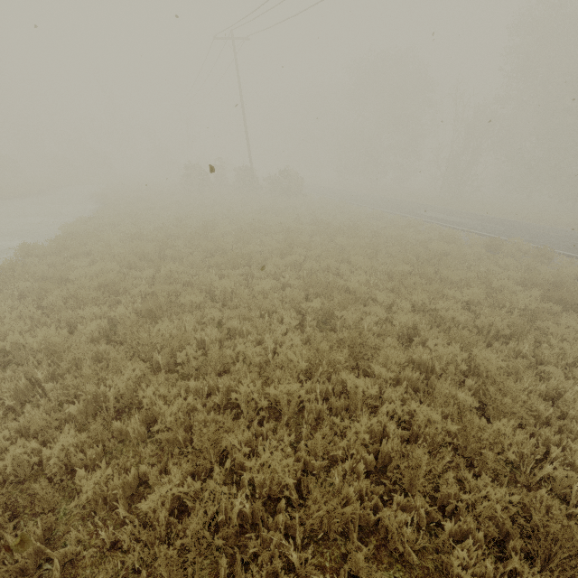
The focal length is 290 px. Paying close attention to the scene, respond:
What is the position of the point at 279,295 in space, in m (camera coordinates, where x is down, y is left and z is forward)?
(0.18, 0.25, 7.58)

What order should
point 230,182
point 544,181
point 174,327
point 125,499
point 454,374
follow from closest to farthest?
point 125,499 → point 454,374 → point 174,327 → point 544,181 → point 230,182

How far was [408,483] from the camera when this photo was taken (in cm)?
336

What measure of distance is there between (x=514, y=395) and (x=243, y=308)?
16.4 feet

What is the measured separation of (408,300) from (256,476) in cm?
555

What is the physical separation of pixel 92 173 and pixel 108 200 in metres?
25.4

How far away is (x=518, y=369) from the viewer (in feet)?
17.0

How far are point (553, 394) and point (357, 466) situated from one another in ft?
12.2

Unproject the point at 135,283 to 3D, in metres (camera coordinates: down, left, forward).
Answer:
(-0.16, 4.08, 7.65)

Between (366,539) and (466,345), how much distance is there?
401cm

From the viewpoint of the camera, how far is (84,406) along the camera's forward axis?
4.10m

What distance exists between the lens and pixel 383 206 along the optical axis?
78.0 feet

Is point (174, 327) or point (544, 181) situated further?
point (544, 181)

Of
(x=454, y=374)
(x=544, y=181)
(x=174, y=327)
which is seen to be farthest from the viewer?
(x=544, y=181)

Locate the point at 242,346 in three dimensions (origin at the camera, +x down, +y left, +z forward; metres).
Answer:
(0.98, 0.79, 4.93)

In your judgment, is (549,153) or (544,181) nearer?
(549,153)

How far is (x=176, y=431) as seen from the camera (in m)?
3.92

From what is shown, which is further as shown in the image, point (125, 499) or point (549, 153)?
point (549, 153)

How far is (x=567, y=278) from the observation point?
29.8ft

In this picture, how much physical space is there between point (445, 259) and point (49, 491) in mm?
11810

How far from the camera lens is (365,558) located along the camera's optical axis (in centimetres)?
282

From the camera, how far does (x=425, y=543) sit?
296 centimetres
